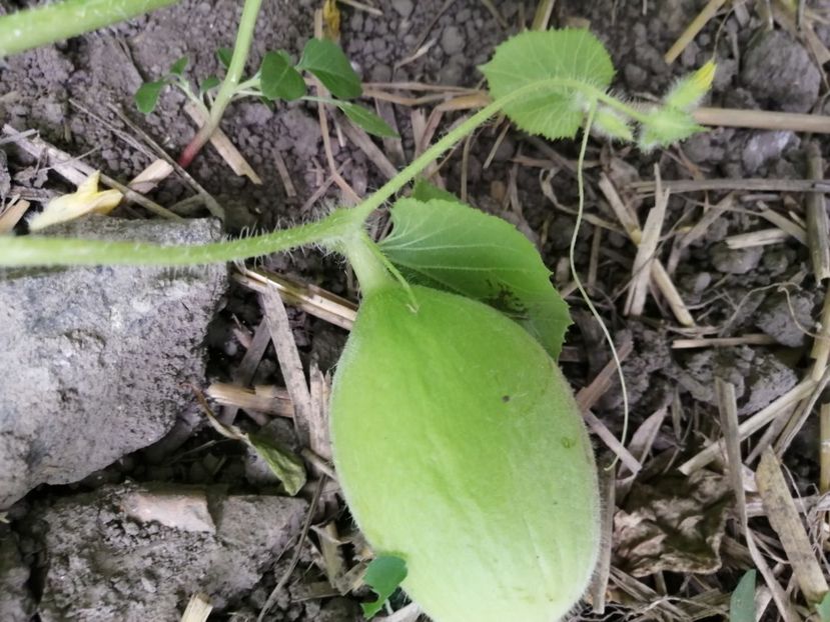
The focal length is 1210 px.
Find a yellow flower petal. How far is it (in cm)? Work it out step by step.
Location: (77, 204)
Opposite edges: (29, 223), (117, 190)
Span in pixels = √((117 - 29)² + (223 - 190)²) = 94 px
Physical span ≈ 2.4 cm
Distance = focal length × physical span / span in pixels = 1210 × 2.4 / 94 = 30.9 cm
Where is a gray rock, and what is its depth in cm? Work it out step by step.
Location: (781, 72)
Opposite edges: (755, 42), (810, 107)
Span in pixels = √((810 - 755)² + (107 - 42)²) = 85 px
Physical span ≈ 2.6 cm
Distance = focal length × physical span / span in pixels = 1210 × 2.6 / 85 = 37.0 cm
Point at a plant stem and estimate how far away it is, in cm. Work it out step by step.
Location: (365, 262)
Opposite edges: (350, 237), (381, 287)
Span in pixels = √((381 - 350)² + (287 - 237)²) = 59 px
Physical span ≈ 1.5 cm
Distance = focal length × physical span / span in pixels = 1210 × 1.5 / 59 = 30.8 cm
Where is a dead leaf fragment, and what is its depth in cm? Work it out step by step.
Location: (673, 525)
Opposite edges: (615, 560), (730, 491)
Span in pixels = √((730 - 615)² + (560 - 491)²) = 134 px
Physical span ≈ 3.8 cm
Distance = focal length × physical span / span in pixels = 1210 × 3.8 / 134 = 34.3 cm
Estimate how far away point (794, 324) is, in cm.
34.9
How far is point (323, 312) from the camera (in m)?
0.334
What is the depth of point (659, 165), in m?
0.362
